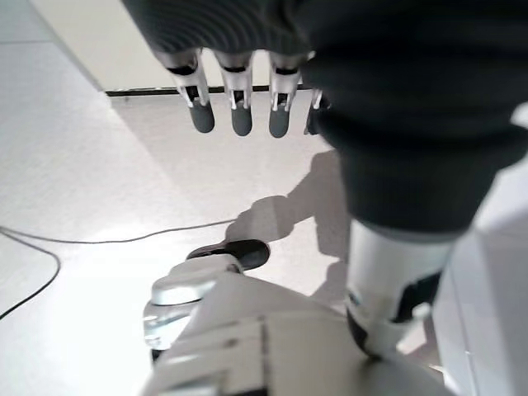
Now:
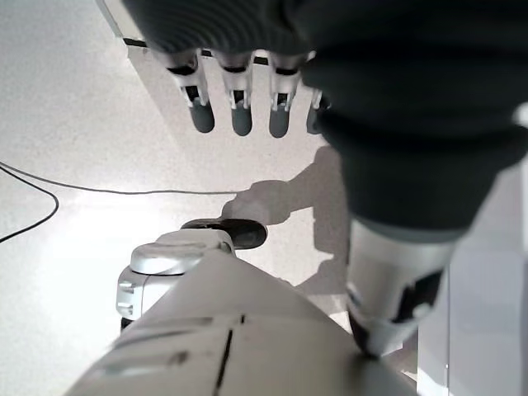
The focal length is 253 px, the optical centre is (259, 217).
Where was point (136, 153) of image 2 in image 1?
[132, 195]
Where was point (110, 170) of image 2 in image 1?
[110, 215]
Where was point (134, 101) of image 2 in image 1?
[124, 147]
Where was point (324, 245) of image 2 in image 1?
[329, 252]
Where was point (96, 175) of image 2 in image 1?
[98, 222]
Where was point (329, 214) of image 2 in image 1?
[327, 221]
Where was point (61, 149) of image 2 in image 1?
[61, 204]
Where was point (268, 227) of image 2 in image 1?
[271, 243]
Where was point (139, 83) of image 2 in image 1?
[126, 129]
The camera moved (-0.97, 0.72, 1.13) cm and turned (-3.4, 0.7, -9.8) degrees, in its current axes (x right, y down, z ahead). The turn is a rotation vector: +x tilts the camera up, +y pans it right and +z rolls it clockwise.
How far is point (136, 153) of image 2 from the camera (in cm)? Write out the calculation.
Same point in image 1: (132, 195)
Lens distortion: small
Corrected for the turn = (132, 195) rotated by (3.4, -0.7, 9.8) degrees = (134, 158)
Disparity in y = 158 - 153 = 5 px, too small to triangulate
Depth ≈ 58.9 cm
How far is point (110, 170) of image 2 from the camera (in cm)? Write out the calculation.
Same point in image 1: (110, 215)
Lens distortion: small
Corrected for the turn = (110, 215) rotated by (3.4, -0.7, 9.8) degrees = (109, 174)
Disparity in y = 174 - 170 = 4 px, too small to triangulate
Depth ≈ 58.5 cm
